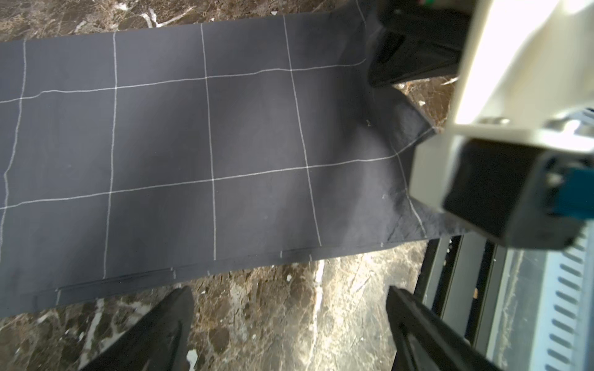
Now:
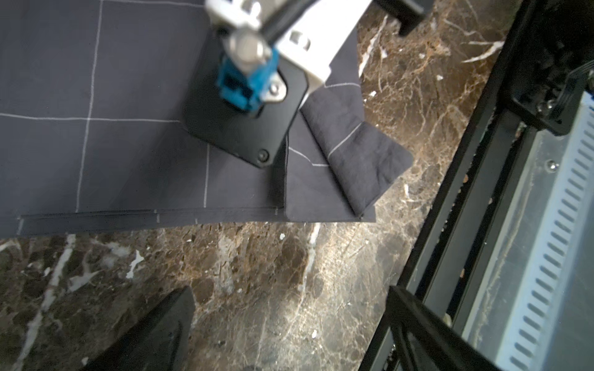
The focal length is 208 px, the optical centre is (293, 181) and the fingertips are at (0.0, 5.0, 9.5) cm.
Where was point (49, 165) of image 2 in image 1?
[79, 238]
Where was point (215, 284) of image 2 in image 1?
[230, 332]
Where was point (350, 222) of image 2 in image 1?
[353, 255]
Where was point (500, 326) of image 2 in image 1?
[525, 349]
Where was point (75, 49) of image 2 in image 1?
[96, 133]
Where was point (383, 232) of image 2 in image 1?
[387, 262]
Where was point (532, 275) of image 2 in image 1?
[551, 289]
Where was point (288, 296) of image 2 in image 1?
[301, 337]
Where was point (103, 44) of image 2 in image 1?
[119, 126]
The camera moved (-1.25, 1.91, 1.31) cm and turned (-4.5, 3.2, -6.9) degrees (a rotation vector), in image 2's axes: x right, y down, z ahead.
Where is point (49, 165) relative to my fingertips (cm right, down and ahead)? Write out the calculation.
In image 1: (79, 238)
Lens distortion: small, but non-square pixels can throw off triangulation
Estimated depth ~ 14.0 cm
Right of the camera = (x - centre x) * depth / focal length = (49 - 293) * 14.0 / 208 = -16.4 cm
Down from the camera = (y - centre y) * depth / focal length = (165 - 181) * 14.0 / 208 = -1.1 cm
Offset = (right, down, depth) - fingertips = (-16.4, -1.1, 14.0) - (0.0, 5.0, 9.5) = (-16.4, -6.1, 4.5) cm
Between the fingers? no
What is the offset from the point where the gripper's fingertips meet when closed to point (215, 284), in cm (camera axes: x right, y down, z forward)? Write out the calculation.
In image 1: (230, 332)
Lens distortion: small, but non-square pixels can throw off triangulation
Estimated depth ~ 15.2 cm
Right of the camera ~ -5.7 cm
Down from the camera ~ 7.0 cm
Offset = (right, down, depth) - fingertips = (-5.7, 7.0, 15.2) - (0.0, 5.0, 9.5) = (-5.7, 2.0, 5.7) cm
Between the fingers? no
